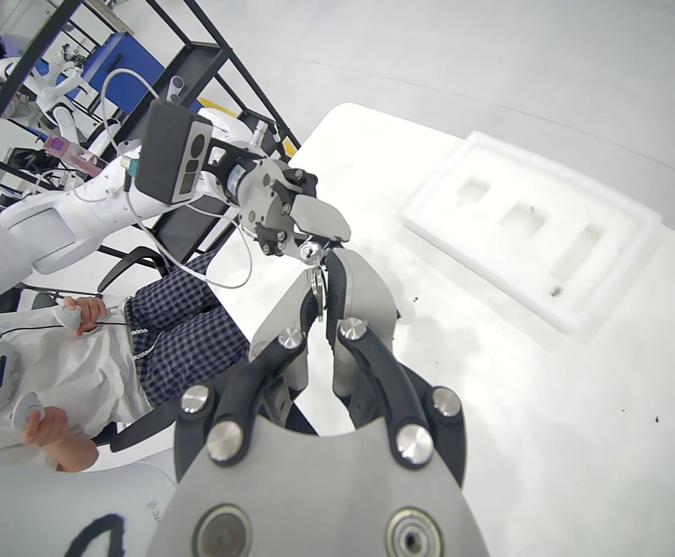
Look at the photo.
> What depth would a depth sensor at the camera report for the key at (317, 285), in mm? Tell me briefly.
Roughly 115 millimetres.
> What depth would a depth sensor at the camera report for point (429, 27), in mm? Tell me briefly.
Roughly 1413 millimetres.
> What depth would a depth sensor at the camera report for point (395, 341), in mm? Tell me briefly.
Roughly 437 millimetres.
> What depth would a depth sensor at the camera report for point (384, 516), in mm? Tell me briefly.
Roughly 47 millimetres.
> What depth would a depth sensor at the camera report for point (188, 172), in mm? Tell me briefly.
Roughly 190 millimetres.
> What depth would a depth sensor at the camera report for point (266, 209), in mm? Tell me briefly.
Roughly 244 millimetres.
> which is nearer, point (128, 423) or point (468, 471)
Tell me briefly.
Point (468, 471) is nearer the lens.
